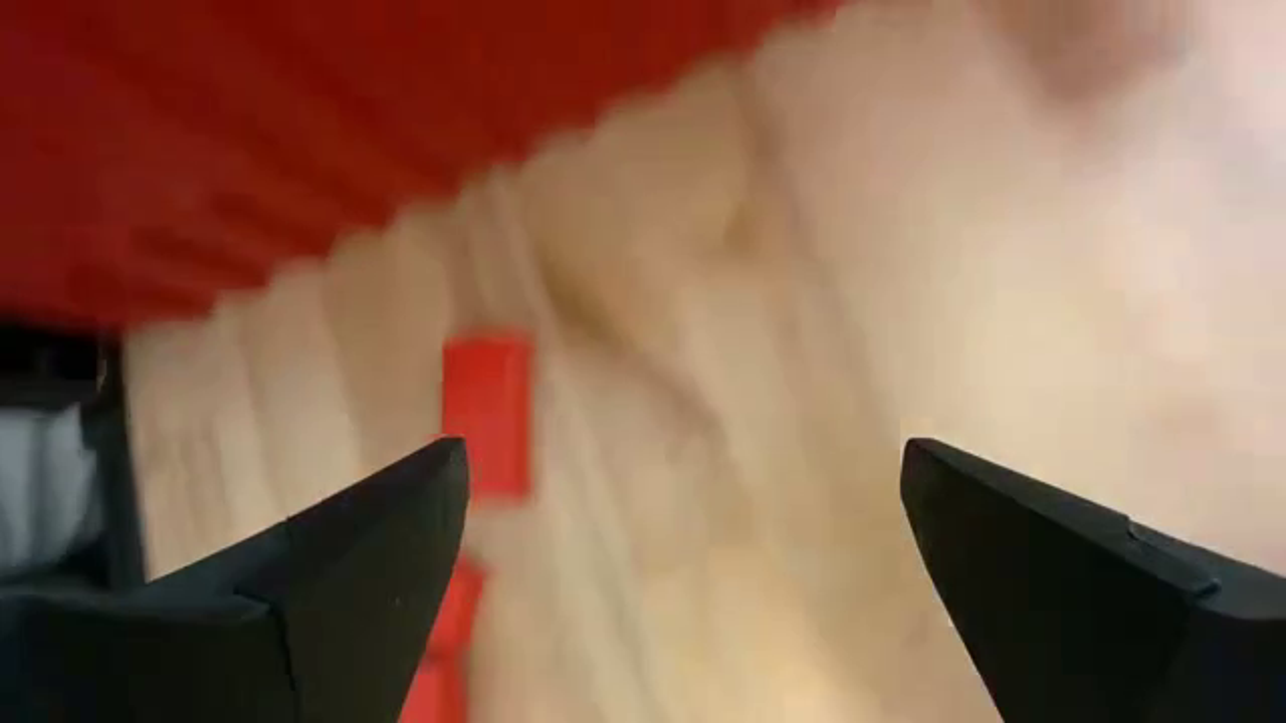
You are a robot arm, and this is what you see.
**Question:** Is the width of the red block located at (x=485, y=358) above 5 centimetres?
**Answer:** no

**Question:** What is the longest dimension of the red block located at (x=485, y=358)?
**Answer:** 5.9 centimetres

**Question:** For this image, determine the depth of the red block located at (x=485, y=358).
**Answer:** 23.3 centimetres

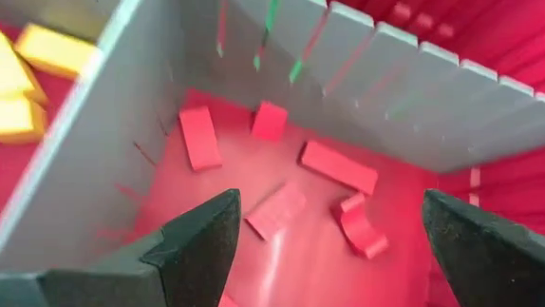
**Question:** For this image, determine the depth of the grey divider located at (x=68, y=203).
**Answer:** 15.1 centimetres

